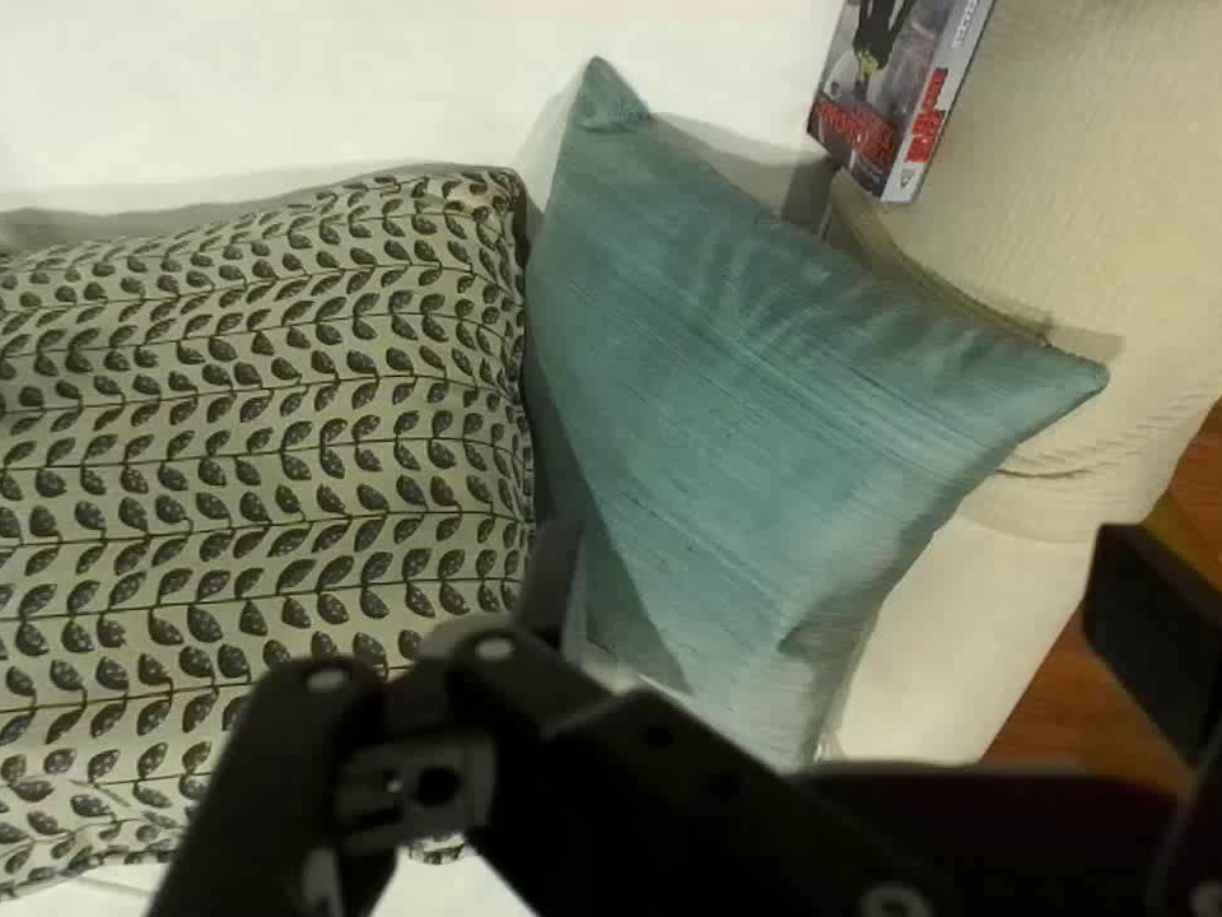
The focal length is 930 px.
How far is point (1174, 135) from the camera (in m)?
0.482
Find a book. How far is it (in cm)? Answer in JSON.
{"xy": [905, 40], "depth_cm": 55.8}
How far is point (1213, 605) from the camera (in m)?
0.127
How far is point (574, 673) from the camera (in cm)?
11.1
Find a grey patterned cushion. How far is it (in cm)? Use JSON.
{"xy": [186, 485], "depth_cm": 50.5}
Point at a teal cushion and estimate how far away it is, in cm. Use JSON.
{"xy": [780, 405], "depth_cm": 53.5}
